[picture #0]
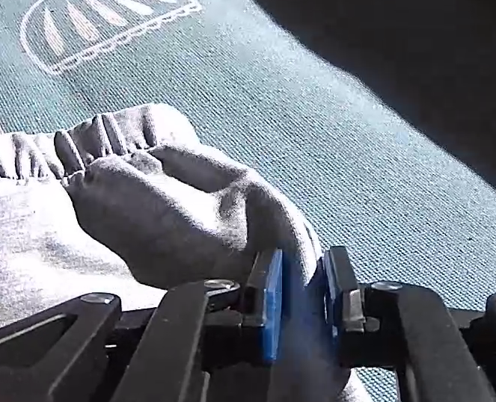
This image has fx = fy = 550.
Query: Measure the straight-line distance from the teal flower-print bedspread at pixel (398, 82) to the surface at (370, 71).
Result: About 1.6 centimetres.
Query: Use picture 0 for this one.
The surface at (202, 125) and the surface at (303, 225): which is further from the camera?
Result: The surface at (202, 125).
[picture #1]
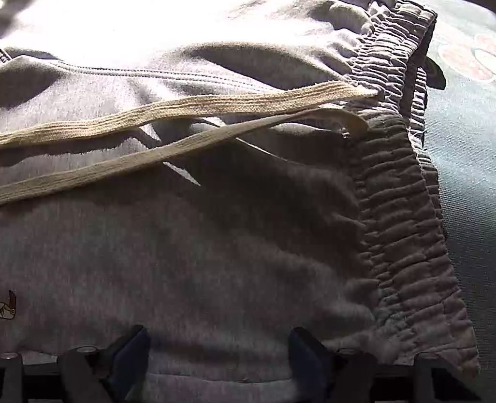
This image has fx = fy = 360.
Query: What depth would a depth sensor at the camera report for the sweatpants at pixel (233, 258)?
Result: About 16.6 centimetres.
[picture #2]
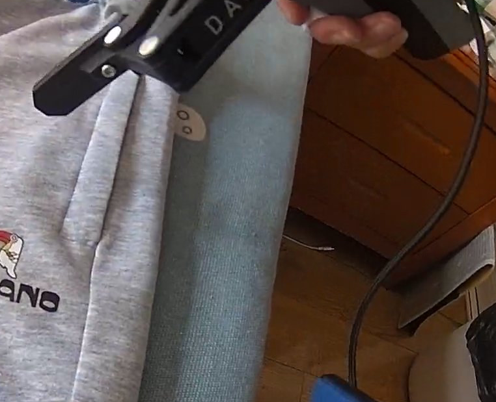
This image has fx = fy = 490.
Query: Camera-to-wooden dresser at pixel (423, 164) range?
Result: About 79.5 centimetres.
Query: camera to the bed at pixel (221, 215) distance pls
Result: About 25.1 centimetres.
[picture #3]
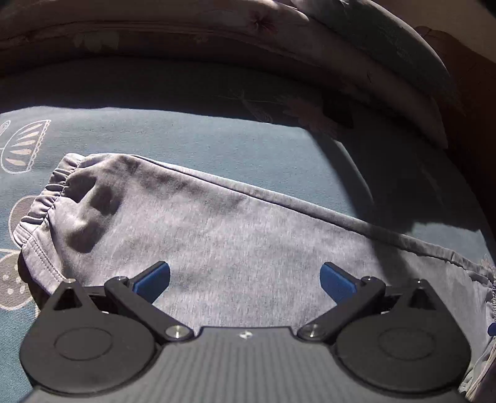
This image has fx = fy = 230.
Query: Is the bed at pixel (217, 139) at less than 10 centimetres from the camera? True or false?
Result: False.
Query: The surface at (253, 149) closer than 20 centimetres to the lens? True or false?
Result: False.
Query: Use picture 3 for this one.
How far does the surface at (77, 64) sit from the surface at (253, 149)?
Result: About 46.3 centimetres.
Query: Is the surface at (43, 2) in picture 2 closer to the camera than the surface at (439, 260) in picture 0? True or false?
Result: False.
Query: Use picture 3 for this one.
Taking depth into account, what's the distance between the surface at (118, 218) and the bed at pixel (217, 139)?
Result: About 15.9 centimetres.
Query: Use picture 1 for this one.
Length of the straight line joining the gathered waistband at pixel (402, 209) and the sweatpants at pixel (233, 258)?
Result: About 8.3 centimetres.
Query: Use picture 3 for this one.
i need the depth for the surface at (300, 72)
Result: About 50.9 centimetres.
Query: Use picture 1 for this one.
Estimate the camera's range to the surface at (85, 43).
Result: About 25.4 centimetres.
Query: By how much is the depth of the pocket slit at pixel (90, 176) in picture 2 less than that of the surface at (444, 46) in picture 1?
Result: 8.6 centimetres.
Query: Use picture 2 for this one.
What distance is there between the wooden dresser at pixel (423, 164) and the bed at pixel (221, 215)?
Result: About 63.3 centimetres.
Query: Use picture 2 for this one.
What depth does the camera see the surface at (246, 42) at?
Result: About 35.9 centimetres.
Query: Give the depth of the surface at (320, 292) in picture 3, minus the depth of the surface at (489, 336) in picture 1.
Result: 4.8 centimetres.
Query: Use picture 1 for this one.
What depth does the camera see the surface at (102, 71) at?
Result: About 22.9 centimetres.
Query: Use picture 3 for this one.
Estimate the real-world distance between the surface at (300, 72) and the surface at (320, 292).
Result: About 53.3 centimetres.
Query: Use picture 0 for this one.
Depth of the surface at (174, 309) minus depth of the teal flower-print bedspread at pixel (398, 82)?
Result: About -18.7 centimetres.
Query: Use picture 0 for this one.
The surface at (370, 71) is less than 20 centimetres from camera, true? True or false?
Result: False.
